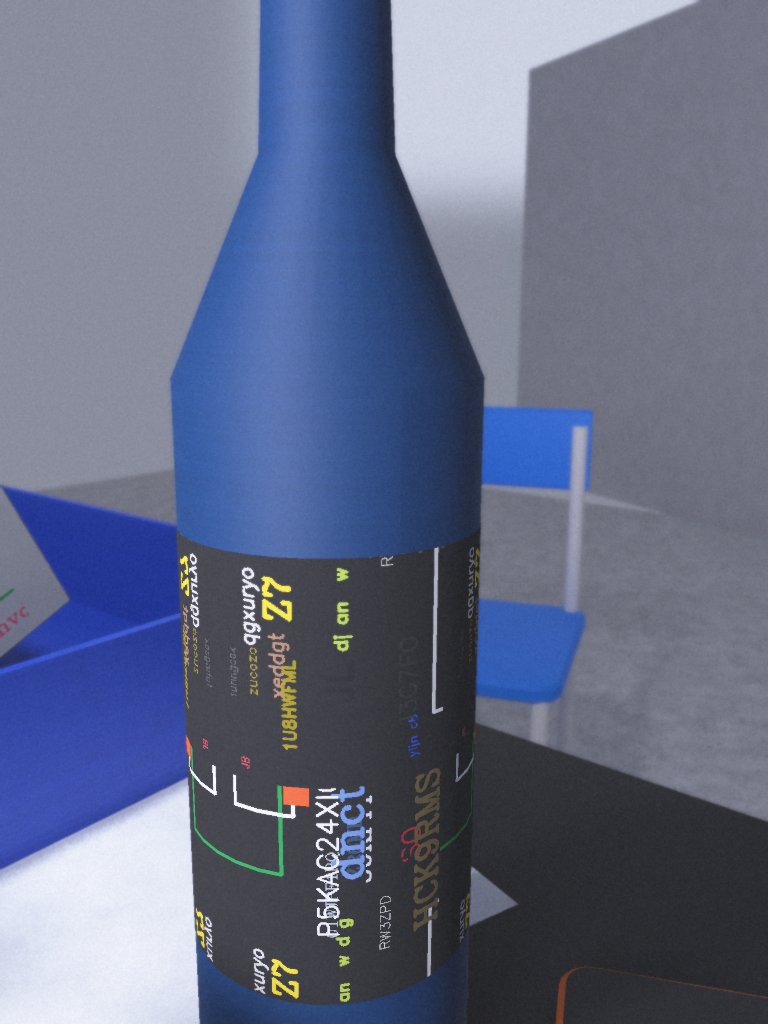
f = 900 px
### Work out which of the spot at pixel (56, 493) and the spot at pixel (82, 639) is closer to the camera.
the spot at pixel (82, 639)

### Work out which of the spot at pixel (642, 589) and the spot at pixel (550, 609) is closer to the camera.
the spot at pixel (550, 609)

### Work out which of the spot at pixel (684, 286) and the spot at pixel (367, 88) is closer to the camera.
the spot at pixel (367, 88)

### I want to know how far the spot at pixel (589, 278) is from the camera. Use metres.
5.16 meters

### Judging from the image, how far is the spot at pixel (589, 278) from the spot at pixel (82, 639) in metres?
5.00 meters

### how far away is the spot at pixel (642, 589) from the spot at pixel (550, 609)
Use metres.
1.82 meters

